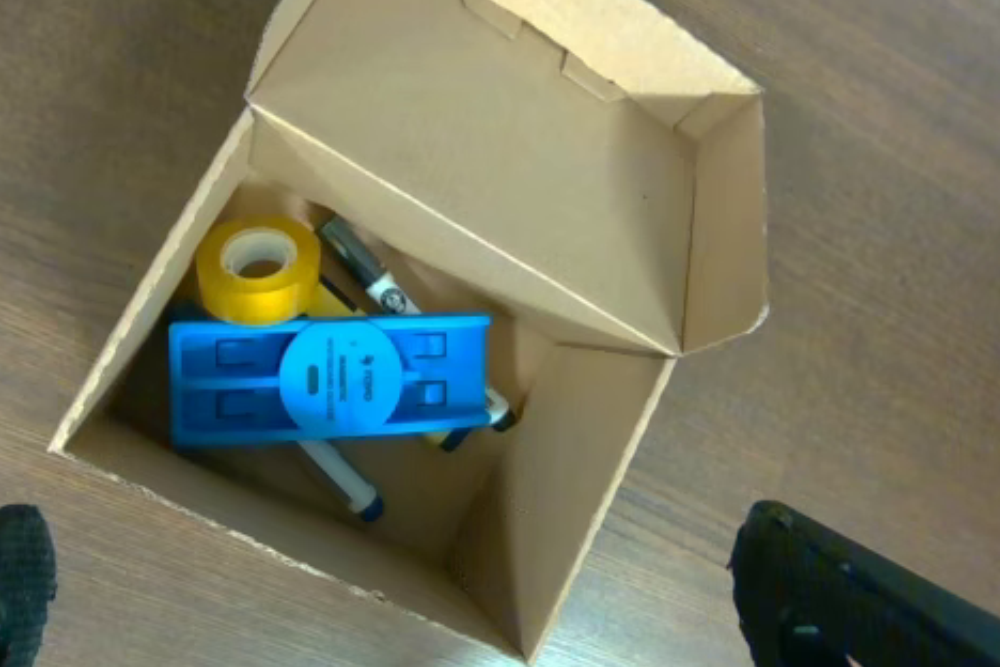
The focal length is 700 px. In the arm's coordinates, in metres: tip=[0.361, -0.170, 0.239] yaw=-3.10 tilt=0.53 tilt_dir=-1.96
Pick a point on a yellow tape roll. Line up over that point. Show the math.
Yellow tape roll: pixel (251, 298)
Spot straight below the gripper: (281, 381)
Gap right in the image ≈ -0.014 m
Gap up in the image ≈ 0.035 m
Image right, in the arm's axes = (cos(yaw), sin(yaw)) = (cos(-3.10), sin(-3.10)) = (-0.999, -0.042)
Image up, in the arm's axes = (-sin(yaw), cos(yaw)) = (0.042, -0.999)
Move = gap right × image right + gap up × image up = -0.014 × (-0.999, -0.042) + 0.035 × (0.042, -0.999) = (0.015, -0.034) m
Goal = tip + move = (0.361, -0.170) + (0.015, -0.034) = (0.376, -0.204) m
Distance to move = √(0.015² + (-0.034)²) = 0.037 m
Lined up before the move (within 0.02 m)? 0.037 ≥ 0.02, so no
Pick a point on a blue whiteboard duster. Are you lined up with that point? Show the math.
Blue whiteboard duster: pixel (360, 377)
Spot straight below the gripper: (281, 381)
Gap right in the image ≈ 0.034 m
Gap up in the image ≈ 0.002 m
Image right, in the arm's axes = (cos(yaw), sin(yaw)) = (cos(-3.10), sin(-3.10)) = (-0.999, -0.042)
Image up, in the arm's axes = (-sin(yaw), cos(yaw)) = (0.042, -0.999)
Move = gap right × image right + gap up × image up = 0.034 × (-0.999, -0.042) + 0.002 × (0.042, -0.999) = (-0.034, -0.003) m
Goal = tip + move = (0.361, -0.170) + (-0.034, -0.003) = (0.327, -0.173) m
Distance to move = √((-0.034)² + (-0.003)²) = 0.034 m
Lined up (within 0.02 m)? 0.034 ≥ 0.02, so no
